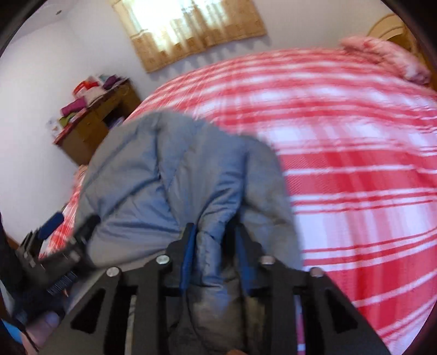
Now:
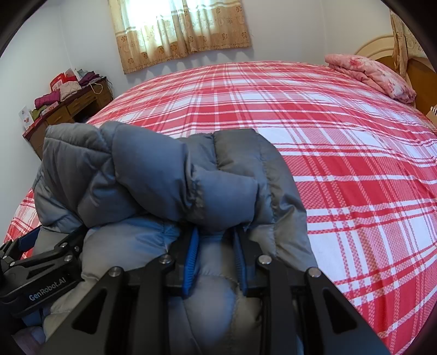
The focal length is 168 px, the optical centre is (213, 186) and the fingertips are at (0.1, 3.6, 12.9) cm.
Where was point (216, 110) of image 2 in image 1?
[237, 110]
